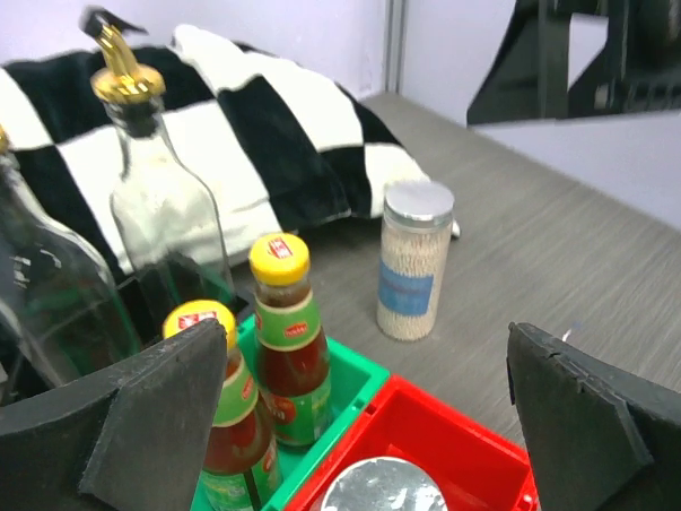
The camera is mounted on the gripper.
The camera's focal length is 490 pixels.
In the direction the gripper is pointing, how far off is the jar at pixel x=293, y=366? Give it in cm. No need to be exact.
Roughly 7 cm
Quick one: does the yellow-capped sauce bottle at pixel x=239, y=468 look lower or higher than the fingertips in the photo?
Lower
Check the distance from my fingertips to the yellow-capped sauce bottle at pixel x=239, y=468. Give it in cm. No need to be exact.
Roughly 18 cm
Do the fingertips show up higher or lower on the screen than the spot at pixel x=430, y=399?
Higher
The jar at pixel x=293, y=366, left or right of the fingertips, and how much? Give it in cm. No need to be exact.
Left 5 cm
